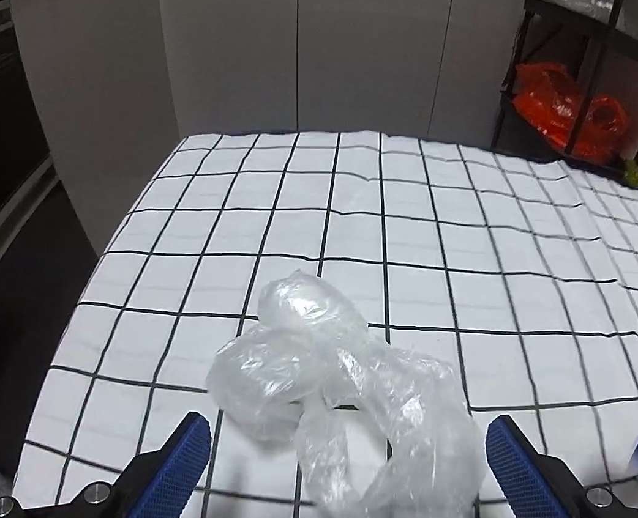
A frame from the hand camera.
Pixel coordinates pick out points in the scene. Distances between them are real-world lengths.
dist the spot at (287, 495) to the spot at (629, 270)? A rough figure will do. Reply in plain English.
Looks like 30 centimeters.
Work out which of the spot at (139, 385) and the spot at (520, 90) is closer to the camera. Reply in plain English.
The spot at (139, 385), I think.
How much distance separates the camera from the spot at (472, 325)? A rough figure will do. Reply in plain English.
It's about 19 centimeters away.
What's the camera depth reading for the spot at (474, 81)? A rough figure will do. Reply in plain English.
83 centimeters.
